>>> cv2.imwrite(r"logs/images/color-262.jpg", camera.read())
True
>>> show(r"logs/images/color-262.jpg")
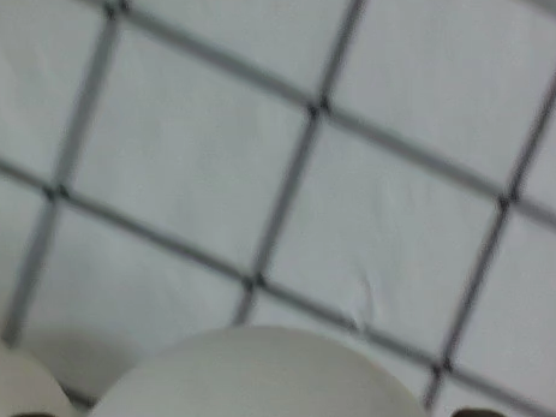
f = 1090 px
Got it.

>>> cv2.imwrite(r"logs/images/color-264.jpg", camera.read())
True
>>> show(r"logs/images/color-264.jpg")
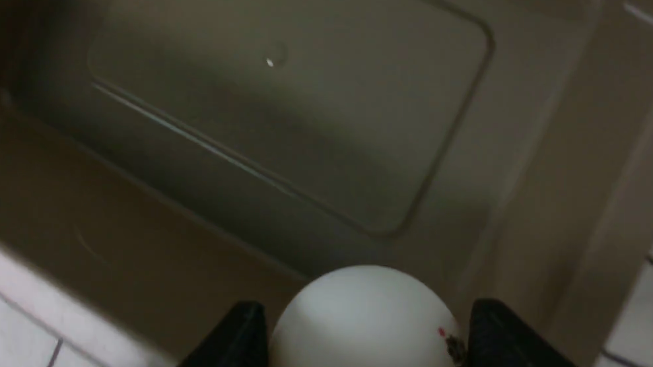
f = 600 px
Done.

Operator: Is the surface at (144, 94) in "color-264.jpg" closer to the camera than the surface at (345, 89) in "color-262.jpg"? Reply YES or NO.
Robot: NO
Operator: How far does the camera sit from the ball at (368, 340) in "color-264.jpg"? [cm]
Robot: 10.3 centimeters
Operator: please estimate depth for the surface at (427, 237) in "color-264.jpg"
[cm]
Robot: 24.4 centimeters
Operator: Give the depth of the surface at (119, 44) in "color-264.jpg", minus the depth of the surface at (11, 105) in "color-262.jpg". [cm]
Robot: 5.6 centimeters
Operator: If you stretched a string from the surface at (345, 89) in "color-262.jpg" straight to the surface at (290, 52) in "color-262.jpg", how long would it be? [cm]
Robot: 1.5 centimeters
